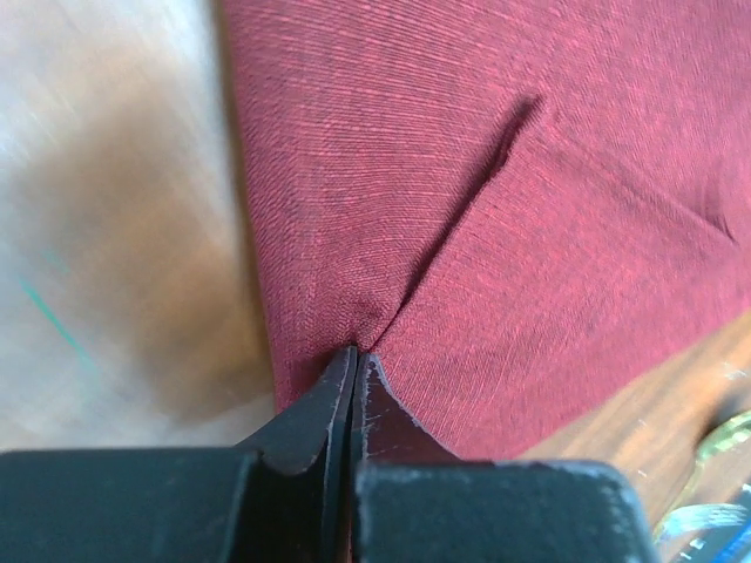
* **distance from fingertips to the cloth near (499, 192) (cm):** 7.5
